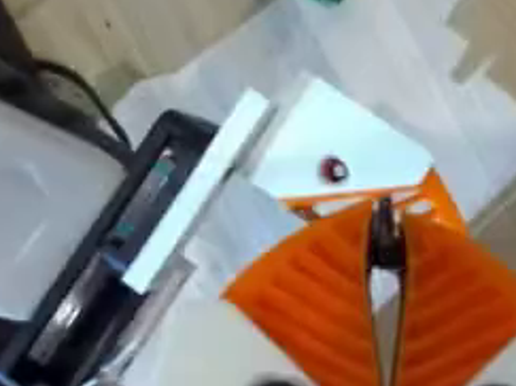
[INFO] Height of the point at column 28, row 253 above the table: 21.7 centimetres
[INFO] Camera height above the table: 42.6 centimetres
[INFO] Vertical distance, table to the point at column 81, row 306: 19.5 centimetres
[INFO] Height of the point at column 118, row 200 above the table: 19.9 centimetres
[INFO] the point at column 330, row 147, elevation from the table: 17.9 centimetres
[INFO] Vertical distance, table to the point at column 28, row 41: 0.0 centimetres
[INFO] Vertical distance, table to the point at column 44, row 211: 21.7 centimetres
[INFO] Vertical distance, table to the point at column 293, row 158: 18.0 centimetres
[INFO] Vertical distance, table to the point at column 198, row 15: 0.0 centimetres
